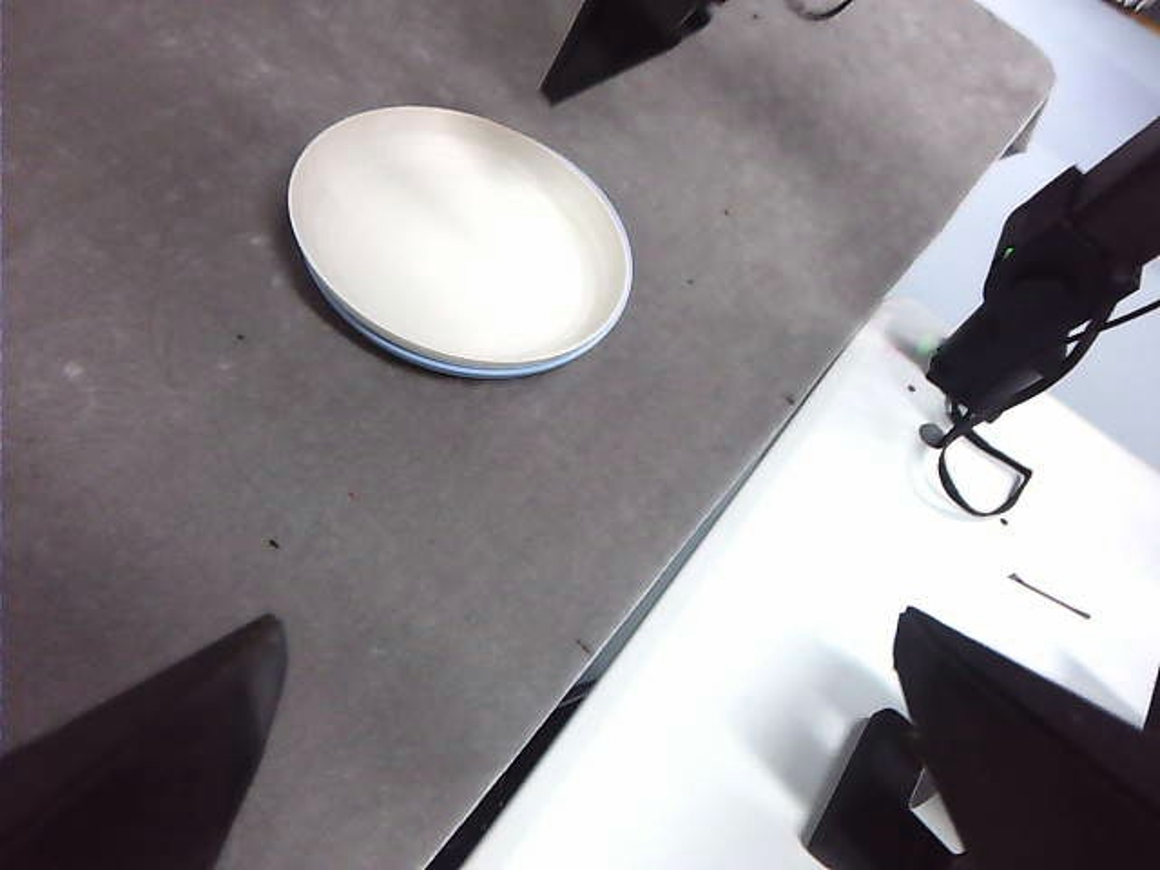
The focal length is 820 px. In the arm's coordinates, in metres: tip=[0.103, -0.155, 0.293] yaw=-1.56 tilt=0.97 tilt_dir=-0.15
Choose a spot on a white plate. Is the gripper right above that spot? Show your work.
White plate: at (464, 245)
Where the gripper would land: (449, 864)
Error right in the image ≈ -0.025 m
Error up in the image ≈ 0.342 m
Image right, in the arm's axes = (cos(yaw), sin(yaw)) = (cos(-1.56), sin(-1.56)) = (0.011, -1.000)
Image up, in the arm's axes = (-sin(yaw), cos(yaw)) = (1.000, 0.011)
Move = error right × image right + error up × image up = -0.025 × (0.011, -1.000) + 0.342 × (1.000, 0.011) = (0.342, 0.029) m
Target = tip + move = (0.103, -0.155) + (0.342, 0.029) = (0.445, -0.126) m
Distance to move = √(0.342² + 0.029²) = 0.343 m
Lined up (within 0.02 m)? 0.343 ≥ 0.02, so no
